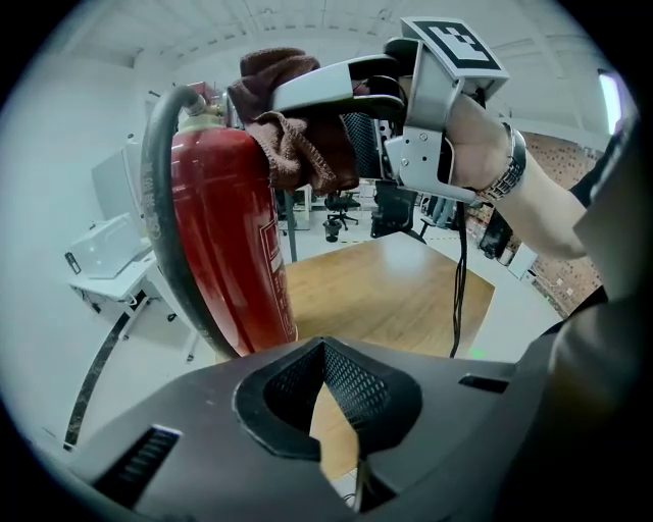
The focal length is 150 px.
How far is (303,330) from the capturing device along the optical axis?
36.9cm

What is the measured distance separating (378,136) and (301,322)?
16.17 inches

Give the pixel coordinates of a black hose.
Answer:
(164, 203)

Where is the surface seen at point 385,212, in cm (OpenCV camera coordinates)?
(72.7, -49.2, 165.0)

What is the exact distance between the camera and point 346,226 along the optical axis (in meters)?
2.60

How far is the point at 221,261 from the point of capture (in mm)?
116

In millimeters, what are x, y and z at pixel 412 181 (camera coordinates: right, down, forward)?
(75, -61, 109)

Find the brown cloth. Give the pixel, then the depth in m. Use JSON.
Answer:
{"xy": [297, 142], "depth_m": 0.111}

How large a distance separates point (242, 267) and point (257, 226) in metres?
0.04

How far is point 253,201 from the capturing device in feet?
0.37

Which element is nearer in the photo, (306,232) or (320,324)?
(320,324)

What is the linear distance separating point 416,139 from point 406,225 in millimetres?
1839

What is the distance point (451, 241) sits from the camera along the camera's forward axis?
8.053 feet

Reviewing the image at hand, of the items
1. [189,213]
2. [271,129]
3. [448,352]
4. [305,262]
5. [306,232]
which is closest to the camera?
[189,213]

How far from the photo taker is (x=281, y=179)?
0.393ft

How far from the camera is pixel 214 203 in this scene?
9.3 centimetres

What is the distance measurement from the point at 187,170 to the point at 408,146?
0.17m

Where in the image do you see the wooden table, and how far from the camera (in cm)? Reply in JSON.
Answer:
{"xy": [408, 285], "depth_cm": 50.0}

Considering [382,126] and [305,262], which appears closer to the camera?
[382,126]

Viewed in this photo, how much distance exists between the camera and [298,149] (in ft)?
0.37
